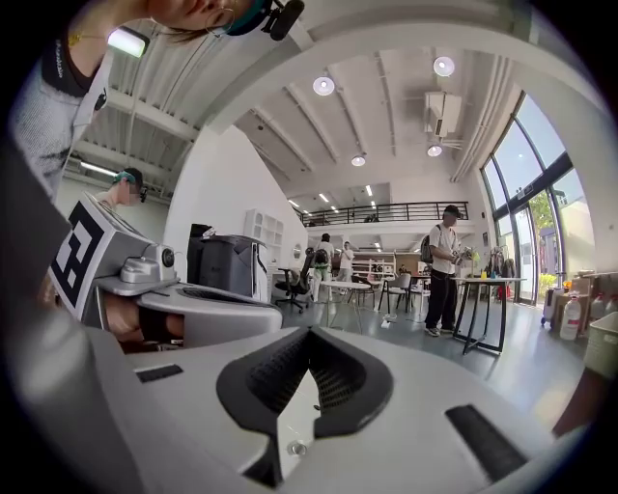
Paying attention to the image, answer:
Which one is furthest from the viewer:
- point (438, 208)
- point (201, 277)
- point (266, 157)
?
point (266, 157)

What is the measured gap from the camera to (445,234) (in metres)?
1.400

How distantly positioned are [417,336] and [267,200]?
3.829 meters

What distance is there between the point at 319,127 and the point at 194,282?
611.8 cm

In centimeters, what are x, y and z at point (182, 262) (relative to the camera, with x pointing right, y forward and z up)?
(-125.5, 116.5, -12.1)

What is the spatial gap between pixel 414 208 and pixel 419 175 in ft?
5.398

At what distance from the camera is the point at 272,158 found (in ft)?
21.005

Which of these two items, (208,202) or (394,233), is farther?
(394,233)

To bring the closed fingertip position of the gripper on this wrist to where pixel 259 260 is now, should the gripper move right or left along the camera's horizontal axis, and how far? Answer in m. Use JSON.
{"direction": "left", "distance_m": 0.563}

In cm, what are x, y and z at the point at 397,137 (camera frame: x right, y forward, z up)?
(336.3, 431.3, 439.2)

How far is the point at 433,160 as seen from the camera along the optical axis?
4.654 metres

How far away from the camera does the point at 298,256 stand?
15.081 ft

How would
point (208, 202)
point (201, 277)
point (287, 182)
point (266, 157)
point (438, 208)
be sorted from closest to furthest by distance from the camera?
point (201, 277) < point (208, 202) < point (438, 208) < point (266, 157) < point (287, 182)

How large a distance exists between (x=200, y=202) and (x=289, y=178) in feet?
22.139

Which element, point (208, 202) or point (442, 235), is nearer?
point (442, 235)

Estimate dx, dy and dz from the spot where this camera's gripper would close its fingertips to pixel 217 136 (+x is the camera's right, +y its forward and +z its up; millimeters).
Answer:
(-1151, 1254, 1480)

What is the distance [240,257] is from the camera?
1.360 m

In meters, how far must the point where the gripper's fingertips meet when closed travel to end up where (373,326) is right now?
2.191

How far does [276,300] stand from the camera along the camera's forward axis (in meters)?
2.656

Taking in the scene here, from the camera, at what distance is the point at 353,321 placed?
6.675 feet

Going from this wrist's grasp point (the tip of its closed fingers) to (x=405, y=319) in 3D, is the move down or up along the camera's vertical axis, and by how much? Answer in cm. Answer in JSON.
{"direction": "down", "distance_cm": 108.2}

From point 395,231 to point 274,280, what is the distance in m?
4.821

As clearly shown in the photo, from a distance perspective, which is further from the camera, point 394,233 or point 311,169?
point 311,169

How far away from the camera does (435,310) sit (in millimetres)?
1473

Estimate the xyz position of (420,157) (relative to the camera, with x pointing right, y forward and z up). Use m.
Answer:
(4.884, 4.914, 4.134)

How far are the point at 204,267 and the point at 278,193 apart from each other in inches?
116.09

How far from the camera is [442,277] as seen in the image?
144.9cm
